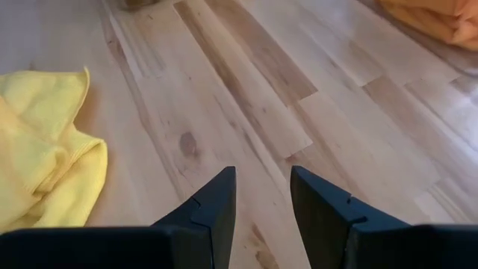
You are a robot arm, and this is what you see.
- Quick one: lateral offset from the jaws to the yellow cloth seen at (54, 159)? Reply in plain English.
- The side offset from the fingertips to the yellow cloth seen at (54, 159) works out to 17.0 cm to the left.
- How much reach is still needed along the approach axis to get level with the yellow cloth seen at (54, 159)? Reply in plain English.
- To be level with the yellow cloth seen at (54, 159), the gripper must still advance 8.6 cm.
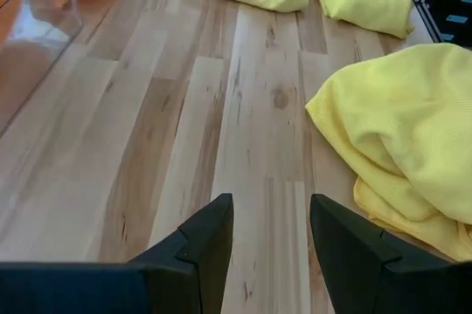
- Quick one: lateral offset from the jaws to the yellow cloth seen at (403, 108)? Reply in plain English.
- The side offset from the fingertips to the yellow cloth seen at (403, 108) works out to 12.9 cm to the right.
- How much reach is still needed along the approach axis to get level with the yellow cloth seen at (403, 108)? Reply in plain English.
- To be level with the yellow cloth seen at (403, 108), the gripper must still advance 15.9 cm.
